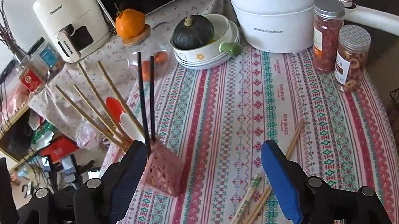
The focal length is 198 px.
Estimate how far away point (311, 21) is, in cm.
33.8
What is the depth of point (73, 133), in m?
0.76
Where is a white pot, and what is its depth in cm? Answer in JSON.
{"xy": [273, 10], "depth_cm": 33.4}
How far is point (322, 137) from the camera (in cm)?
27.9
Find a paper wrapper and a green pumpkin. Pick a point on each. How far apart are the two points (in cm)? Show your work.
Paper wrapper: at (243, 206), depth ≈ 25.2 cm
Green pumpkin: at (193, 31), depth ≈ 43.0 cm
Difference across the image ≈ 31.5 cm
Depth difference = 43.0 - 25.2 = 17.8 cm
Total distance = √(difference across the image² + depth difference²) = √(31.5² + 17.8²) = 36.2 cm
